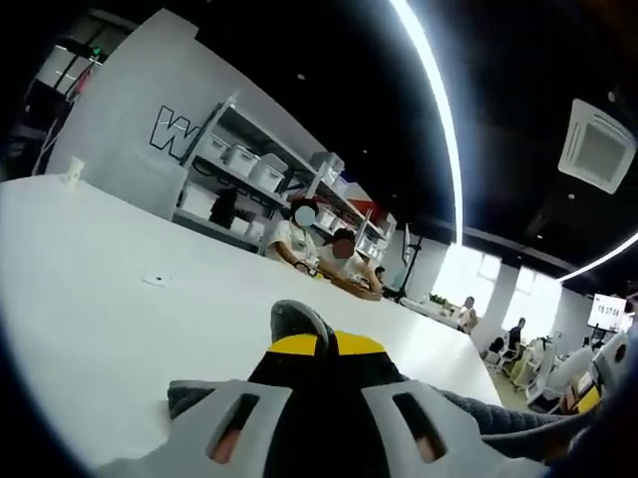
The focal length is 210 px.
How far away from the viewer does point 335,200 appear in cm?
346.8

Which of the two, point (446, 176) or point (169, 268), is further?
point (446, 176)

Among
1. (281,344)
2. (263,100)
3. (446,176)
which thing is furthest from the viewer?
(446,176)

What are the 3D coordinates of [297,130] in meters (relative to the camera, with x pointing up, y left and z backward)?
(1.684, 0.392, -2.977)

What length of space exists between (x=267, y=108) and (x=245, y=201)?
136.5 centimetres

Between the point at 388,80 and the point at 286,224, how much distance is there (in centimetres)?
184.7

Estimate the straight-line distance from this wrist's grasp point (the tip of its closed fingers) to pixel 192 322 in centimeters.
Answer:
20.2

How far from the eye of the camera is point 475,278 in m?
4.474

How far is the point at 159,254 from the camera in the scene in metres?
0.357

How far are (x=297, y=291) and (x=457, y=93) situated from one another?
233.0cm

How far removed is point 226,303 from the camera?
0.337 m

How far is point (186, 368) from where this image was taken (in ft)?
0.459

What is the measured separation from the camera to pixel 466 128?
1832mm

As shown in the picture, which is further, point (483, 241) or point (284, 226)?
point (483, 241)

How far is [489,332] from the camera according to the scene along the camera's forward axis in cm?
381.3

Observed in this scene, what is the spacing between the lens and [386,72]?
1.582 m

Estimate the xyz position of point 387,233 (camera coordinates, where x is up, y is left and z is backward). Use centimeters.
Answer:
(12.8, -155.6, -493.2)

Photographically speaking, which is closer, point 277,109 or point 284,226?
point 284,226

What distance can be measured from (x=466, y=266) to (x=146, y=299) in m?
6.112

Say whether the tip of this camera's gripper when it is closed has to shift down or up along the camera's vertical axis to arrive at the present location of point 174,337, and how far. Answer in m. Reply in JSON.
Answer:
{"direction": "down", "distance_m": 0.058}

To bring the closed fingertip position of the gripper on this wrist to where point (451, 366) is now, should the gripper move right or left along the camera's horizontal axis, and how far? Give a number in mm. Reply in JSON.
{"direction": "right", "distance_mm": 369}

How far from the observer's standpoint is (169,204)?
30.49 inches

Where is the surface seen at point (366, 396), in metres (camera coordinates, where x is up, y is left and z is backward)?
(-0.049, -0.014, -0.051)

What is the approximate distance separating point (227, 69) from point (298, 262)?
2.554m

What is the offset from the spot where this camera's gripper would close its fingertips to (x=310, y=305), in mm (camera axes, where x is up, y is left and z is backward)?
(-143, 33, -469)

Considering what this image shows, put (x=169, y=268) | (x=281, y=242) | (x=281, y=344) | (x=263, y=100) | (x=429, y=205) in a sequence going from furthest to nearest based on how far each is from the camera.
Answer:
1. (x=429, y=205)
2. (x=263, y=100)
3. (x=281, y=242)
4. (x=169, y=268)
5. (x=281, y=344)

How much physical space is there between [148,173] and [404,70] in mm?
2236
